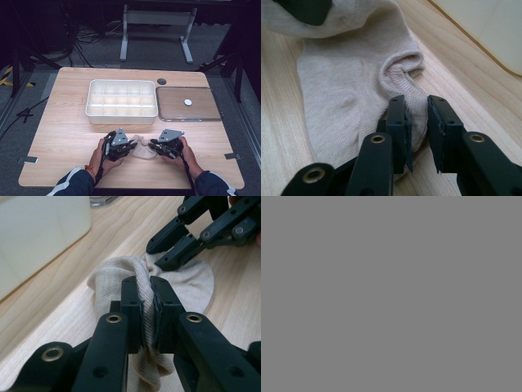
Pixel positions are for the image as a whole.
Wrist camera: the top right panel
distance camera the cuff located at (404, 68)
about 11.1 centimeters
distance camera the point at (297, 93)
about 12.3 centimeters
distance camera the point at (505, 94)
about 13.0 centimeters
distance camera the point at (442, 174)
about 10.2 centimeters
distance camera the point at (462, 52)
about 14.9 centimeters
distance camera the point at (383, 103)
about 10.2 centimeters
